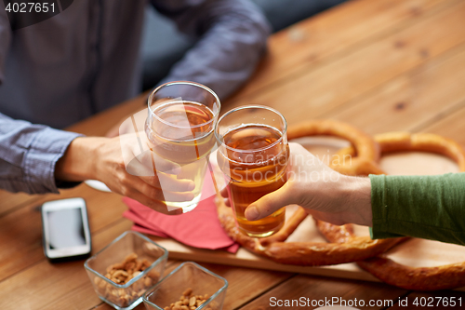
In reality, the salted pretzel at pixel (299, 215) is 21 cm wide.
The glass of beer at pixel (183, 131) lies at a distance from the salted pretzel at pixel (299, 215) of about 23 cm.
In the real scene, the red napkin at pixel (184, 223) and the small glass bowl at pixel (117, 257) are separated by 10 cm, point to point.
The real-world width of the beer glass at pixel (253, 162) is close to 8 cm.
